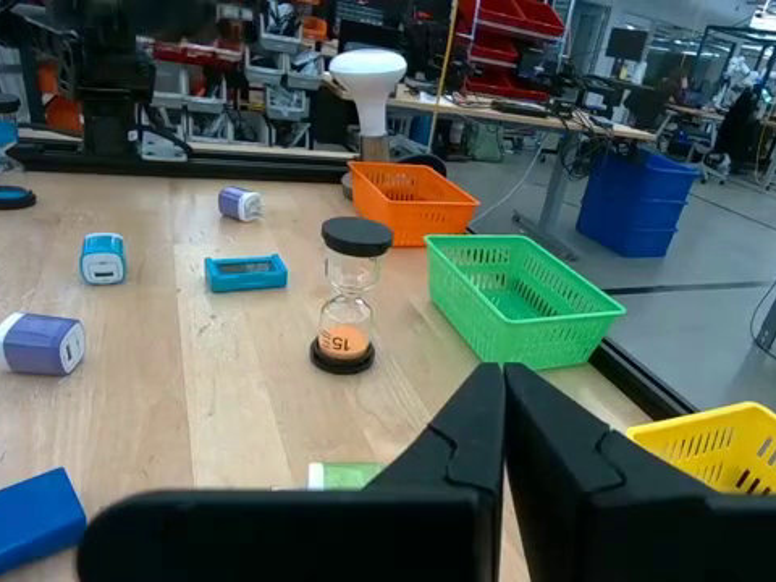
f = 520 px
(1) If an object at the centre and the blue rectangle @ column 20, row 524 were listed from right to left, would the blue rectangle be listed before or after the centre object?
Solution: After
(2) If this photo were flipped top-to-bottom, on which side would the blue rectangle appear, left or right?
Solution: Left
